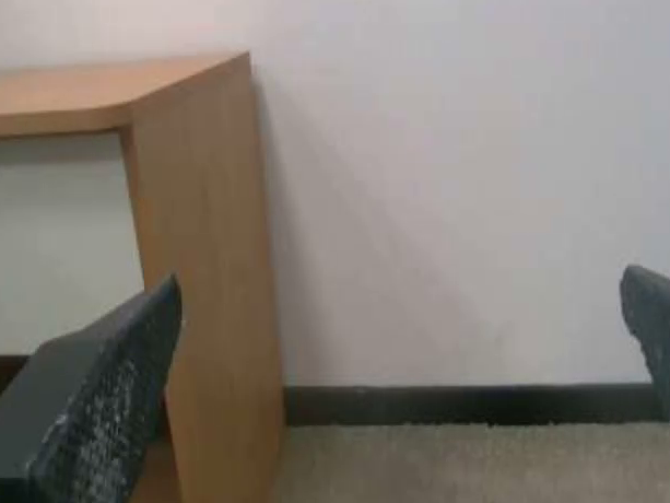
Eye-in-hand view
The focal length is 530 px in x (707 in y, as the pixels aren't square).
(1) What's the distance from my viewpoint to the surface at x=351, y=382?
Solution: roughly 843 mm
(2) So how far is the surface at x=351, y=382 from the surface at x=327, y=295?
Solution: roughly 118 mm
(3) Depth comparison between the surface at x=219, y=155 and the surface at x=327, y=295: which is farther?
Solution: the surface at x=327, y=295
